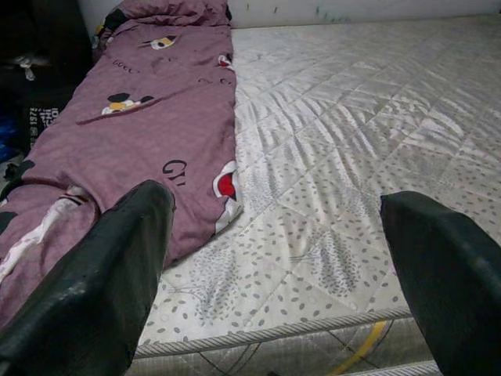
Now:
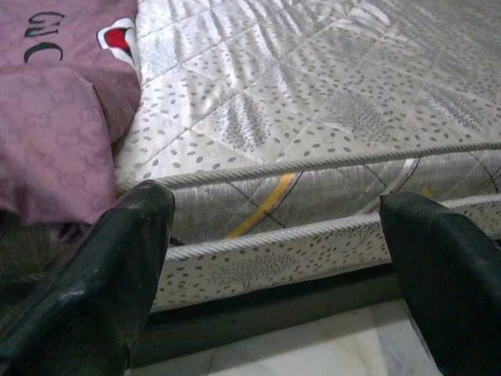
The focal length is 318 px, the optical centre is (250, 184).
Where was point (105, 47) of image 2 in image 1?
[219, 196]
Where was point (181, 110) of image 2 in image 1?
[281, 251]
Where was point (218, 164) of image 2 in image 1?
[318, 311]
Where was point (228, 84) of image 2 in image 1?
[318, 220]
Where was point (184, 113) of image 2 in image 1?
[284, 255]
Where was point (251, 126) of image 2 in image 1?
[342, 268]
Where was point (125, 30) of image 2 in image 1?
[231, 173]
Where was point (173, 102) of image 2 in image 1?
[274, 243]
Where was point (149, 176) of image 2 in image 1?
[263, 324]
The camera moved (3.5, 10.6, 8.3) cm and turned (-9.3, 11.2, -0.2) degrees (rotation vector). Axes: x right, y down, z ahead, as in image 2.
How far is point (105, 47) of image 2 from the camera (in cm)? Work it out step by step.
Match in image 1: (219, 196)
Lens distortion: small
Without the rotation = (219, 196) rotated by (9.3, -11.2, 0.2) degrees = (154, 143)
Disparity in y = 143 − 47 = 96 px
Pixels from centre = 143 − 184 = -41 px
Depth = (focal length × move down − pixels from centre × move ahead) ÷ disparity = (318 × 10.6 − (-41) × 8.3) ÷ 96 = (3370.8 − (-340.3)) ÷ 96 = 3711.1 ÷ 96 = 38.7 cm
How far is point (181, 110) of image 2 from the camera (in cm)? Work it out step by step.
Match in image 1: (281, 251)
Lens distortion: small
Without the rotation = (281, 251) rotated by (9.3, -11.2, 0.2) degrees = (218, 198)
Disparity in y = 198 − 110 = 88 px
Pixels from centre = 198 − 184 = 14 px
Depth = (focal length × move down − pixels from centre × move ahead) ÷ disparity = (318 × 10.6 − 14 × 8.3) ÷ 88 = (3370.8 − 116.2) ÷ 88 = 3254.6 ÷ 88 = 37.0 cm
